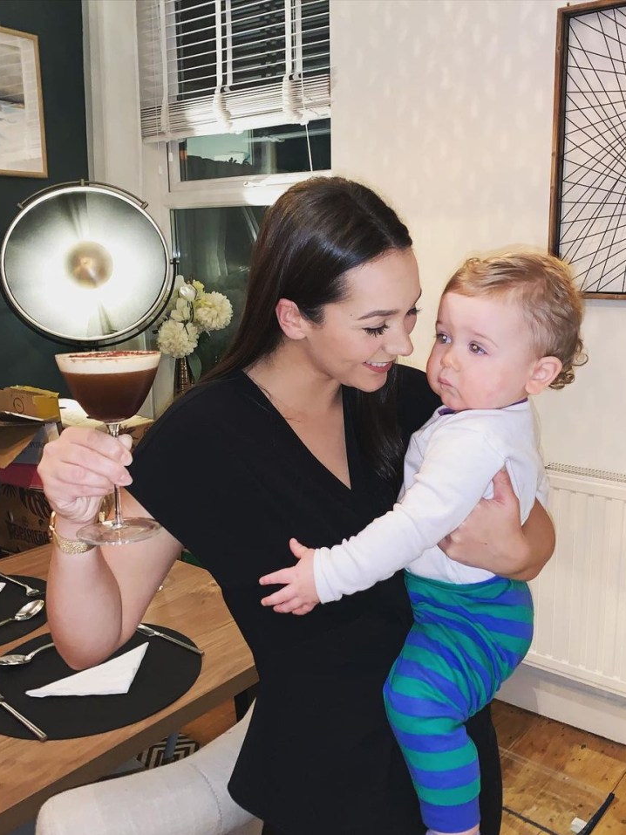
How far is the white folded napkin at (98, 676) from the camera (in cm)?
127.3
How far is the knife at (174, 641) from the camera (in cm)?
143.1
